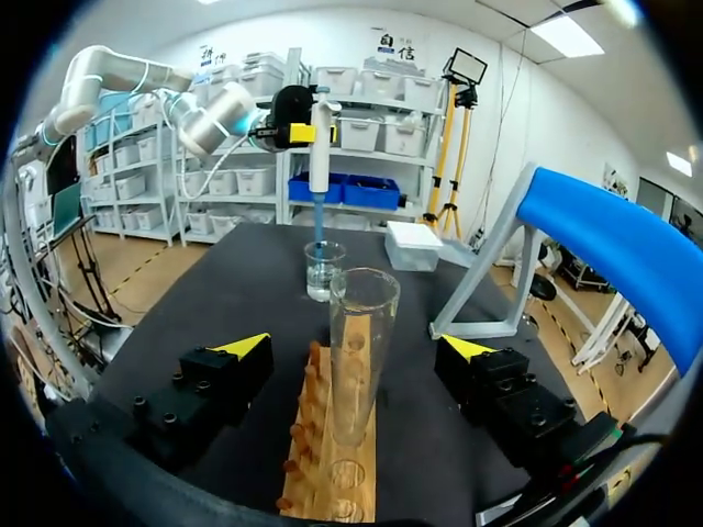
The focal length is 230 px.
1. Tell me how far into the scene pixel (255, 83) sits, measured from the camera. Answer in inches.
51.4 in
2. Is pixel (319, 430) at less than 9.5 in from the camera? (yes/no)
Yes
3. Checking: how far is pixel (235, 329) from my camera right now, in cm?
29.1 cm
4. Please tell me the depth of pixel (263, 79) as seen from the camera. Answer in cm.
129.6 cm
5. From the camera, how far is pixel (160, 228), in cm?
200.3 cm
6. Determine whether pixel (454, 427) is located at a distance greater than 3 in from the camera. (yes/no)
Yes
